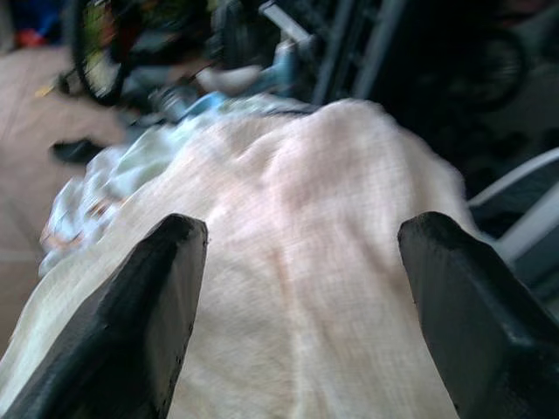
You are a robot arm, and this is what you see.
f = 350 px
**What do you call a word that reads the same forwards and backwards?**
A palindrome

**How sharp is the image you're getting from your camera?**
It is rather soft and blurry, especially in the background.

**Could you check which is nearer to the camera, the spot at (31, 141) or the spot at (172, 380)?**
the spot at (172, 380)

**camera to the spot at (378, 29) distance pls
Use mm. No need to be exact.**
923mm

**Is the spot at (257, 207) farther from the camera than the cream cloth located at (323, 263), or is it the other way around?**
the spot at (257, 207)

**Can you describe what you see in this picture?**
A pale, rumpled cloth lies between my two dark gripper fingers, with another light fabric, wheels and assorted clutter behind it on a tiled floor.

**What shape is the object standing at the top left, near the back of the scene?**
Round, like a wheel

